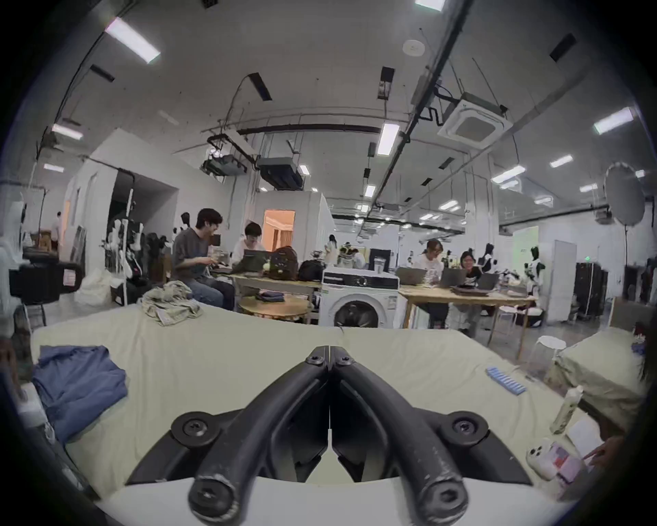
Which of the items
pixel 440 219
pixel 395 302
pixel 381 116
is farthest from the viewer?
pixel 440 219

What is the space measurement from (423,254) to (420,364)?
192.8 cm

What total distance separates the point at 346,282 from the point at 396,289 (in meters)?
0.386

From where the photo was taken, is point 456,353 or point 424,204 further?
point 424,204

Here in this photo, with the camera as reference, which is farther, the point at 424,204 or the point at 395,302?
the point at 424,204

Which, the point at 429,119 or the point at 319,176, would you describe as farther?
the point at 319,176

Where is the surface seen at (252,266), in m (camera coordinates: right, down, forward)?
(-0.709, 0.030, 1.727)

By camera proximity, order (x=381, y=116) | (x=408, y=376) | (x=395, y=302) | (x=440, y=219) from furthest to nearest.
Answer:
1. (x=440, y=219)
2. (x=381, y=116)
3. (x=395, y=302)
4. (x=408, y=376)

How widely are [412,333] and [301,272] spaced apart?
99.4 cm

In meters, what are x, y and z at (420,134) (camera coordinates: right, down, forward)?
(2.873, -4.048, 4.787)

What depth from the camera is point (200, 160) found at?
4.604 metres

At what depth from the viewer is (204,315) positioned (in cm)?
91.2

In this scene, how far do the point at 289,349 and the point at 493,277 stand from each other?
2244 mm

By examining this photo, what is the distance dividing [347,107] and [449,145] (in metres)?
3.870

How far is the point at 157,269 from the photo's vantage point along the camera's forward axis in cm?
342.1

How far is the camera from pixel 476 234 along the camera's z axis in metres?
5.037

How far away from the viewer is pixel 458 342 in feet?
2.761

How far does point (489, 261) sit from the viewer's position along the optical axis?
311.0cm

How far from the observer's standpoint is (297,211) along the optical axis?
6.331 meters

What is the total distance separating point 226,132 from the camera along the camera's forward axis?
324.0 cm

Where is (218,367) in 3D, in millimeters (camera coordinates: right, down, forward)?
(-354, 336, 507)

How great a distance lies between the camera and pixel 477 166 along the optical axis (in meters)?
4.893

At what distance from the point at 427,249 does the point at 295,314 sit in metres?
1.746
